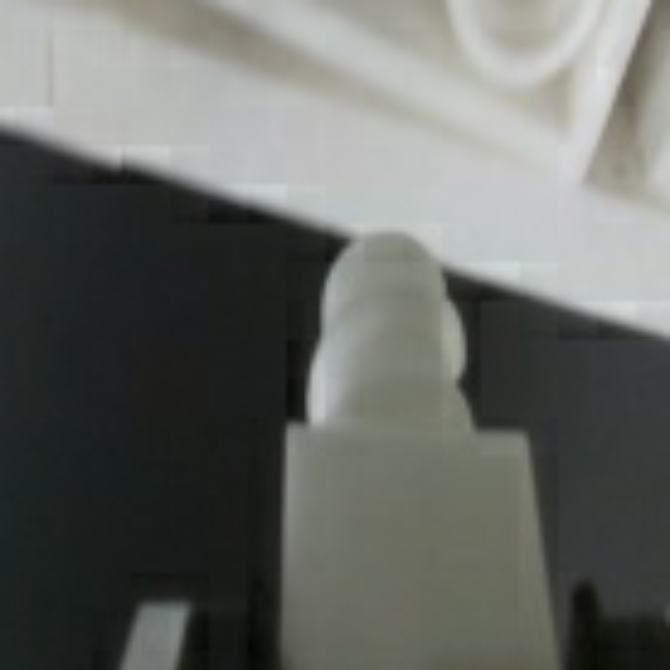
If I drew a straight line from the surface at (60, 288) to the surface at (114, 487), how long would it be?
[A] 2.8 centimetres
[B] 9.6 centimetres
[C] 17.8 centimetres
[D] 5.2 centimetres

[D]

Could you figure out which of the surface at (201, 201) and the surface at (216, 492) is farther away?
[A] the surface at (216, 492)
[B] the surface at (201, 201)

[A]

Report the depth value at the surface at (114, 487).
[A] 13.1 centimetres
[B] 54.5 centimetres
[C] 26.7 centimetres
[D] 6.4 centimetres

[C]

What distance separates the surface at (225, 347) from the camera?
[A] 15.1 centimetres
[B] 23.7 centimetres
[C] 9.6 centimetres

[B]

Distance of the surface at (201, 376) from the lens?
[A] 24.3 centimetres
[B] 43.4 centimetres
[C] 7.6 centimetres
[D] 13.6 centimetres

[A]

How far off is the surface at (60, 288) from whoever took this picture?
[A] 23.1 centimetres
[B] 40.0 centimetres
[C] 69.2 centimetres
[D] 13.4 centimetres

[A]

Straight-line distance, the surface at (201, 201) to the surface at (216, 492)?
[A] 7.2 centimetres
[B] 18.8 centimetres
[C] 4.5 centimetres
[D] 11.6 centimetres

[A]

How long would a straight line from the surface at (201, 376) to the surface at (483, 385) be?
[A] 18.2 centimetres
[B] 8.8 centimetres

[B]

